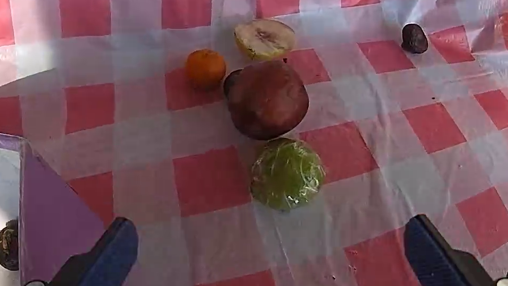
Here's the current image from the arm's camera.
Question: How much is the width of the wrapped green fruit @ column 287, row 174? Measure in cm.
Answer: ~5.3 centimeters

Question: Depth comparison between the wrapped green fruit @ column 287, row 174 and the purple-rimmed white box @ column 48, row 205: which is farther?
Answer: the wrapped green fruit

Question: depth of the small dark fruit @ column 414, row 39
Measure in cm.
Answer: ~36.1 centimeters

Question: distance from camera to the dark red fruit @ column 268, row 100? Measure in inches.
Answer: ~9.6 inches

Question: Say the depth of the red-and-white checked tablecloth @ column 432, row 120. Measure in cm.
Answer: ~31.4 centimeters

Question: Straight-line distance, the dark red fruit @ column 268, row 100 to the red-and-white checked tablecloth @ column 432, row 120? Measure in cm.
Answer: ~18.5 centimeters

